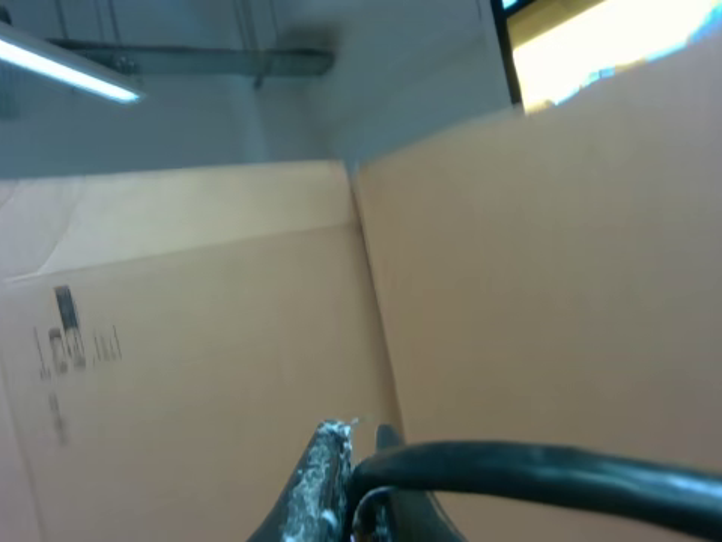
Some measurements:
What's the depth of the surface at (591, 443) in this frame? A rough figure will do. 65 cm
Which is the more faraway one, the surface at (104, 280) or the surface at (294, 363)? The surface at (294, 363)
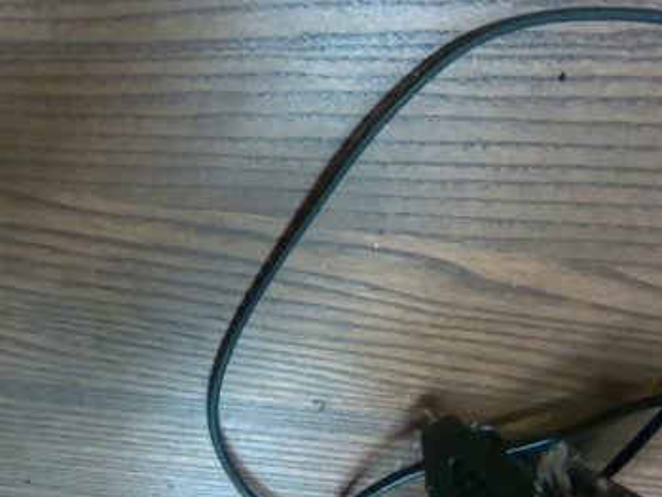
What's the depth of the surface at (372, 139) in this frame? A rough figure will do. 21 cm
Which is the more faraway one, the surface at (287, 69) or the surface at (262, 456)? The surface at (262, 456)
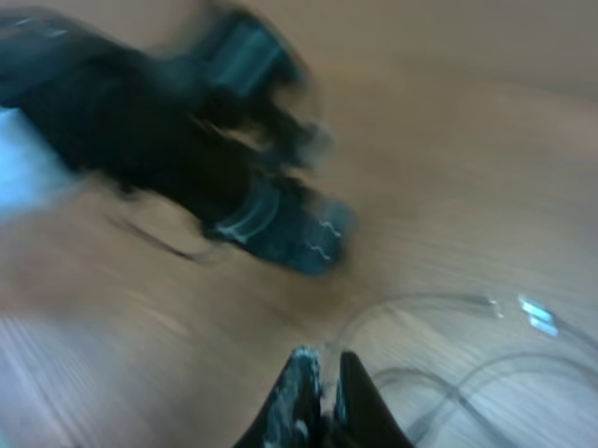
What's the depth of the surface at (336, 308) in this frame? A rough figure will do. 51 cm
Which is the more faraway one, the surface at (109, 122) or the surface at (563, 392)? The surface at (563, 392)
